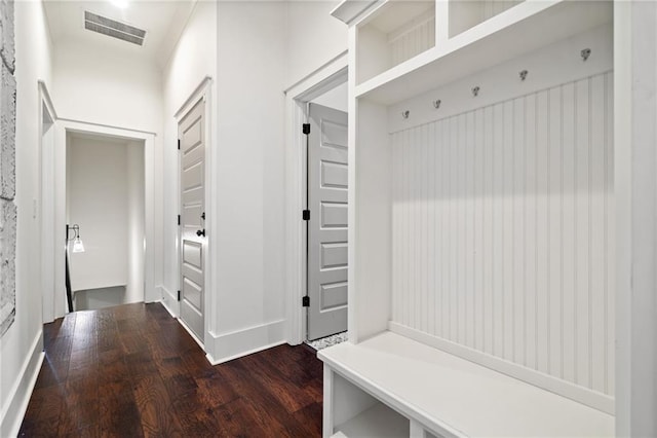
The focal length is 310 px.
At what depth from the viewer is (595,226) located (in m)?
0.97

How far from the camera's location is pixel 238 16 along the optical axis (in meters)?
2.40

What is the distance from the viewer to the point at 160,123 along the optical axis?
3.97 metres

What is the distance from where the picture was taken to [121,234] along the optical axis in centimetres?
533

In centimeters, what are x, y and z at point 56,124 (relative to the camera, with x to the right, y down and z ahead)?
(-289, -100, 333)

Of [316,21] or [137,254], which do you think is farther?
[137,254]

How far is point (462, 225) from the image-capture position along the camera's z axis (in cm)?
133

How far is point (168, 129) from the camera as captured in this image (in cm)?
373

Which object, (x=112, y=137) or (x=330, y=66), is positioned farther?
(x=112, y=137)

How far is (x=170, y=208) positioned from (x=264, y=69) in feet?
6.93

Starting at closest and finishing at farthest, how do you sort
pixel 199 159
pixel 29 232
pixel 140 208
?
pixel 29 232
pixel 199 159
pixel 140 208

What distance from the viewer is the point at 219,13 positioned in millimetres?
2309

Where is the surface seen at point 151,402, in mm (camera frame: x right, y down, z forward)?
(-1014, 1049, 1793)

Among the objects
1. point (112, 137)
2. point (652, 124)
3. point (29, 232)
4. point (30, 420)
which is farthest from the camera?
point (112, 137)

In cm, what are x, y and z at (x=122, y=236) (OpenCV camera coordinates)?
(-351, 31, 534)

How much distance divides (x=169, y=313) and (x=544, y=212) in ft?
11.9

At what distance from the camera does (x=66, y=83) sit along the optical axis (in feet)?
11.2

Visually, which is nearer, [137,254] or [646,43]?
[646,43]

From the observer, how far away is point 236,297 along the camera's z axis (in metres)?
2.39

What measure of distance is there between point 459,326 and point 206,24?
281 cm

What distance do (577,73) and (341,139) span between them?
6.43ft

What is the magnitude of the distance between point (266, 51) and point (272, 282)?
1878 millimetres

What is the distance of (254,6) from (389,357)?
2.66 meters
